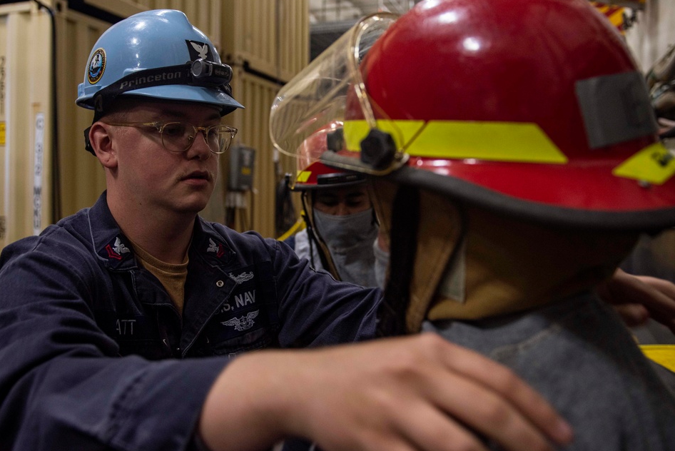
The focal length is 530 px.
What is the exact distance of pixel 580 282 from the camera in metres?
0.82

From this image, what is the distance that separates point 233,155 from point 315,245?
1.84m

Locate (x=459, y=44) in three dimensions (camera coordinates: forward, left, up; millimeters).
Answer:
(837, -194, 286)

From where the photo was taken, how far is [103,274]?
1.55m

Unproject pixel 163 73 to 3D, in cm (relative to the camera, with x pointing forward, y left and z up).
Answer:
(179, 59, 51)

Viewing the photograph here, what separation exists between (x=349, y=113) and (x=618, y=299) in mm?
748

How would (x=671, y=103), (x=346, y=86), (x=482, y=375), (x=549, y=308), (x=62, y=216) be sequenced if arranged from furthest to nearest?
(x=671, y=103)
(x=62, y=216)
(x=346, y=86)
(x=549, y=308)
(x=482, y=375)

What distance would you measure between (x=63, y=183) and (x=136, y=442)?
269cm

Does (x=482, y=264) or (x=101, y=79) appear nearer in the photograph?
(x=482, y=264)

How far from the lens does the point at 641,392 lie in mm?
736

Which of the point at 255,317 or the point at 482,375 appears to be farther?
the point at 255,317

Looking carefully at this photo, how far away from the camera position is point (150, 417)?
0.77 meters

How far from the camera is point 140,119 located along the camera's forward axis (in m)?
1.81

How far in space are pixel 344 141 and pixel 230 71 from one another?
1116 millimetres

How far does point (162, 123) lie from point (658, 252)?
6.91 meters

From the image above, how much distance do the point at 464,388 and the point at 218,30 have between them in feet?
14.7

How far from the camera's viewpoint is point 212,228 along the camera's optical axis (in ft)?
6.67

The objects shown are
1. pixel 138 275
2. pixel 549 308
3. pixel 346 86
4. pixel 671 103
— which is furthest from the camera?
pixel 671 103

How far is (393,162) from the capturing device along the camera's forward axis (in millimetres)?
840

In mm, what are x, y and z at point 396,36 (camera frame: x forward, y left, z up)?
(930, -104, 331)

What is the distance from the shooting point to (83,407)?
2.68 feet

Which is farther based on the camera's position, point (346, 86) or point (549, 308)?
point (346, 86)

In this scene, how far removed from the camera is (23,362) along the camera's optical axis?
3.11 ft
